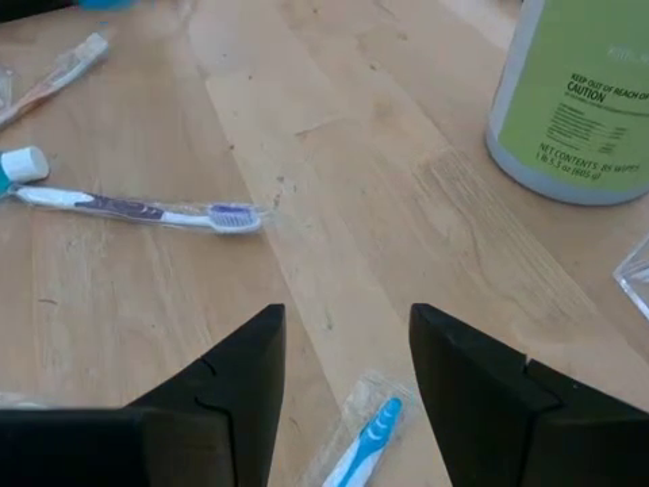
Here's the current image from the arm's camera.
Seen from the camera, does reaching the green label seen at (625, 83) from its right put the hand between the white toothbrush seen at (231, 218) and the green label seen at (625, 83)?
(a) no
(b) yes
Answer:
a
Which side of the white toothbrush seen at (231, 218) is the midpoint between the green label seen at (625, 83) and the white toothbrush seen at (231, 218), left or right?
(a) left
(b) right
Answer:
b
